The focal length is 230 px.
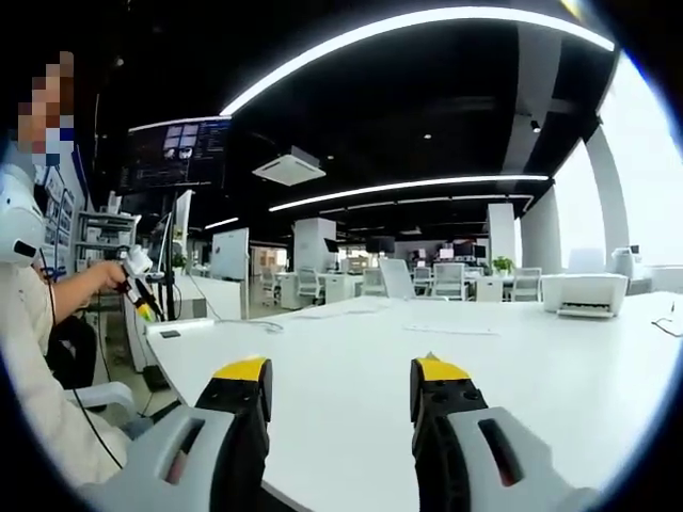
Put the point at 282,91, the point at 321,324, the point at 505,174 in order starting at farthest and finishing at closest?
the point at 505,174 > the point at 282,91 > the point at 321,324

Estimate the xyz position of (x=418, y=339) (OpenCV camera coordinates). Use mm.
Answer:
(196, 203, 518)

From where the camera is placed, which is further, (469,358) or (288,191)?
(288,191)

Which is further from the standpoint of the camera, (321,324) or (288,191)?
(288,191)

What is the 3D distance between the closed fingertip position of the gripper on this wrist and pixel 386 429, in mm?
158

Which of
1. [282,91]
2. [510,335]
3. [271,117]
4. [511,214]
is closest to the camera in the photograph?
[510,335]

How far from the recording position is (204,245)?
15.976 feet

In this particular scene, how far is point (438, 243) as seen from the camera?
5.165 m

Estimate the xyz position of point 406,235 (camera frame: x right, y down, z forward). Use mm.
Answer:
(1622, -598, 5423)

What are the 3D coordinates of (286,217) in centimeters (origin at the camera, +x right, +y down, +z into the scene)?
(-128.8, -100.0, 516.6)

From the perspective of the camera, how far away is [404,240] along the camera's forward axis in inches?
213.51

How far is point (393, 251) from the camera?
14.994ft

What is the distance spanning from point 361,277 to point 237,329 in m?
3.833

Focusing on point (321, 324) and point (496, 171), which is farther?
point (496, 171)

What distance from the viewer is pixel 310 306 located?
432.4 centimetres

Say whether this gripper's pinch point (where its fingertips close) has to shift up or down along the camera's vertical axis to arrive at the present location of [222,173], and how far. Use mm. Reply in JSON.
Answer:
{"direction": "up", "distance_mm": 428}

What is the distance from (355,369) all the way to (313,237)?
4930 mm

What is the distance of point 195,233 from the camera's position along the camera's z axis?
188.56 inches

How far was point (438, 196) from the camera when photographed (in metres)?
4.714

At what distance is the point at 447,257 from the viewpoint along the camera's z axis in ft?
16.687

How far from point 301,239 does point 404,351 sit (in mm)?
4952

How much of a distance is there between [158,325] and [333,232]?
16.409ft

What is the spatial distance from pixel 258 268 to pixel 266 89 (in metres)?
4.114

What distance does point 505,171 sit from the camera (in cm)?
324.5

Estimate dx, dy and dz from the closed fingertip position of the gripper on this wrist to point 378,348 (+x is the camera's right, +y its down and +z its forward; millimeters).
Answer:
(73, 146, 347)

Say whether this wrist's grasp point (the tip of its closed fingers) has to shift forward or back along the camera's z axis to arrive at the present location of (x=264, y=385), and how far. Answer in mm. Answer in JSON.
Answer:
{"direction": "back", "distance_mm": 44}

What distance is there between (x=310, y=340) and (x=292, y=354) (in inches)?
4.04
